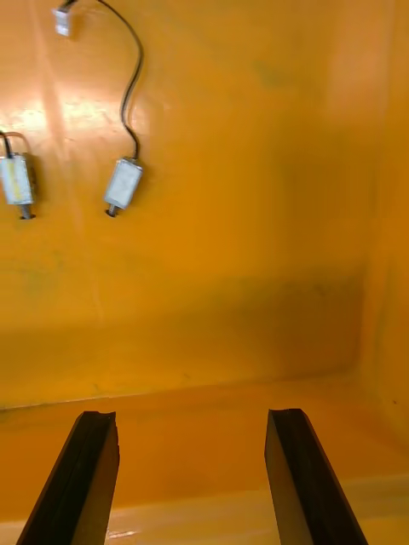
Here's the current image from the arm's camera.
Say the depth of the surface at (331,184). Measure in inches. 6.6 inches.
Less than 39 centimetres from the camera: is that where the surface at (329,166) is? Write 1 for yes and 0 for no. 1
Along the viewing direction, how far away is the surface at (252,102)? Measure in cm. About 15.1 centimetres.
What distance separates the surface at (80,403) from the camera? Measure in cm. 20.4 centimetres from the camera.
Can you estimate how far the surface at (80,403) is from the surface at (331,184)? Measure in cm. The distance is about 19.1 centimetres.
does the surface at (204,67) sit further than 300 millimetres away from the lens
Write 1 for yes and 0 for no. 0
